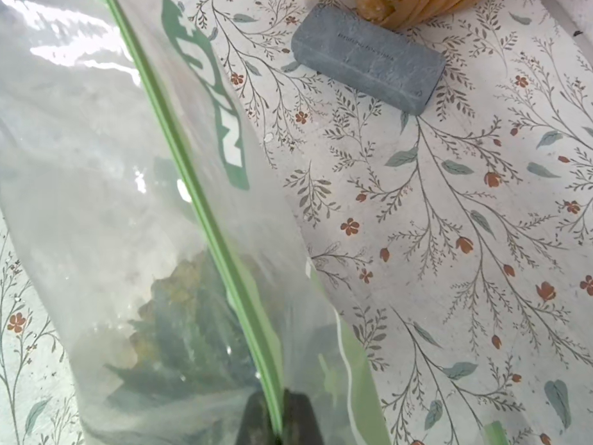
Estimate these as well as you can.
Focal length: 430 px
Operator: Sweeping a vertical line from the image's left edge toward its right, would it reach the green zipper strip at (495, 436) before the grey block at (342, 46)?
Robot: no
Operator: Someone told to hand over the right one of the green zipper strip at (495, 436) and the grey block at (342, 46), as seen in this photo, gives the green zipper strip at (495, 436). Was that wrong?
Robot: no
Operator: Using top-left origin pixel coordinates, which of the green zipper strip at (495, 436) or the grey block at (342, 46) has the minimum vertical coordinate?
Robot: the grey block
